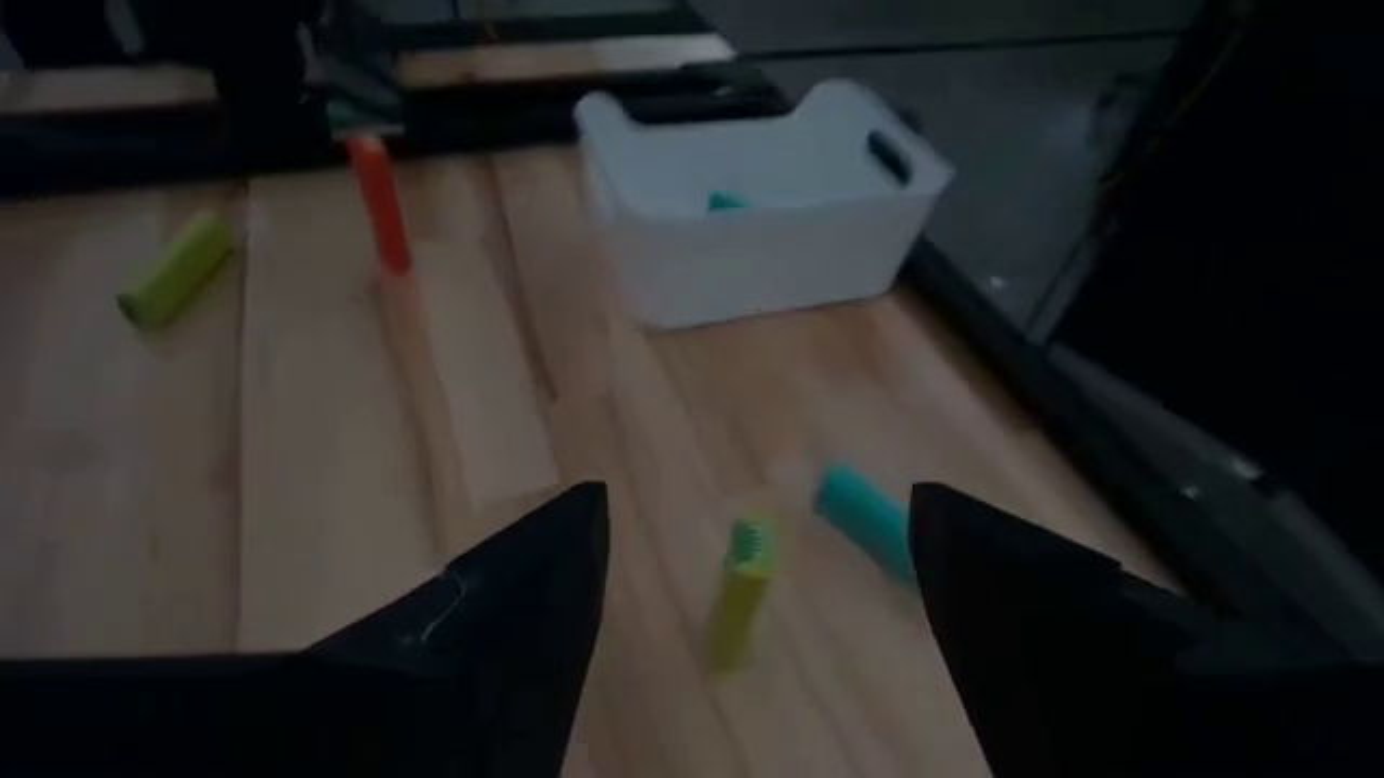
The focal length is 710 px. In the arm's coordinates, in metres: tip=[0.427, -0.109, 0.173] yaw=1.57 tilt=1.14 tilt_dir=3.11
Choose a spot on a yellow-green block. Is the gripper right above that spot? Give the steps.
Yellow-green block: at (200, 249)
Going straight down, the gripper lands: below the picture
Gap right in the picture ≈ -0.278 m
Gap up in the picture ≈ 0.263 m
Picture right, in the arm's axes = (cos(yaw), sin(yaw)) = (cos(1.57), sin(1.57)) = (0.001, 1.000)
Picture up, in the arm's axes = (-sin(yaw), cos(yaw)) = (-1.000, 0.001)
Move = gap right · picture right + gap up · picture up = -0.278 · (0.001, 1.000) + 0.263 · (-1.000, 0.001) = (-0.263, -0.278) m
Target = tip + move = (0.427, -0.109) + (-0.263, -0.278) = (0.164, -0.387) m
Length of the move = √((-0.263)² + (-0.278)²) = 0.383 m
Lined up (within 0.02 m)? 0.383 ≥ 0.02, so no
